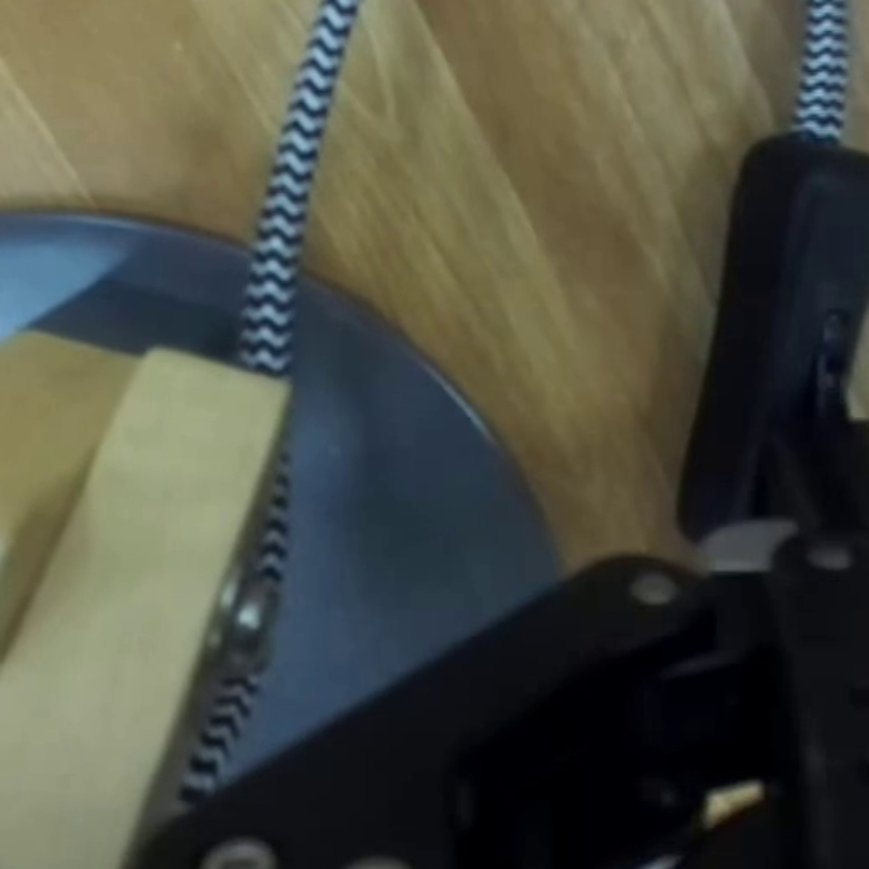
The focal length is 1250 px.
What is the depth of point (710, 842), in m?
0.092
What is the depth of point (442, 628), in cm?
18.3
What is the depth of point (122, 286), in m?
0.167
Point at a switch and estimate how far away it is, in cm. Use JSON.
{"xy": [787, 296], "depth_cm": 16.5}
